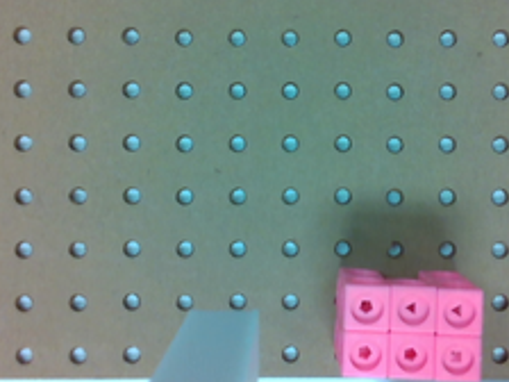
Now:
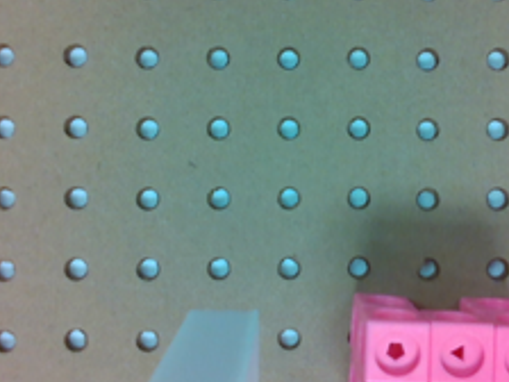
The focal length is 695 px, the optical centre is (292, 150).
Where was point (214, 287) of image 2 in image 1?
[234, 263]
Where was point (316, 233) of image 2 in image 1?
[311, 222]
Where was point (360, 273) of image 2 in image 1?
[343, 253]
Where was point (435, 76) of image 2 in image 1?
[400, 104]
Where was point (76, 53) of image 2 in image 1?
[131, 86]
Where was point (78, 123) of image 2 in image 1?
[133, 140]
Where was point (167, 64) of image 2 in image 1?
[198, 96]
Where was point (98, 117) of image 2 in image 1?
[148, 135]
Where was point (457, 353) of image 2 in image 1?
[410, 308]
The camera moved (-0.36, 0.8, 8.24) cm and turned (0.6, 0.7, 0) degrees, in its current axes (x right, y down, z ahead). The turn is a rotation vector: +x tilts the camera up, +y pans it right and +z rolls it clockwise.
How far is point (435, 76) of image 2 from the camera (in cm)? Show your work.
In image 1: (400, 104)
Lens distortion: small
Corrected for the turn = (400, 104) rotated by (-0.6, -0.7, 0) degrees = (391, 111)
Disparity in x = 391 - 435 = -44 px
Pixels from centre = 391 - 292 = 99 px
Depth = (focal length × move right - pixels from centre × move ahead) / disparity = (695 × (-0.36) - 99 × 8.24) / (-44) = (-250.2 - 815.76) / (-44) = -1065.96 / (-44) = 24.2 cm
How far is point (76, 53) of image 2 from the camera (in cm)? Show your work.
In image 1: (131, 86)
Lens distortion: small
Corrected for the turn = (131, 86) rotated by (-0.6, -0.7, 0) degrees = (122, 93)
Disparity in x = 122 - 76 = 46 px
Pixels from centre = 122 - 292 = -170 px
Depth = (focal length × move right - pixels from centre × move ahead) / disparity = (695 × (-0.36) - (-170) × 8.24) / 46 = (-250.2 - (-1400.8)) / 46 = 1150.6 / 46 = 25.0 cm
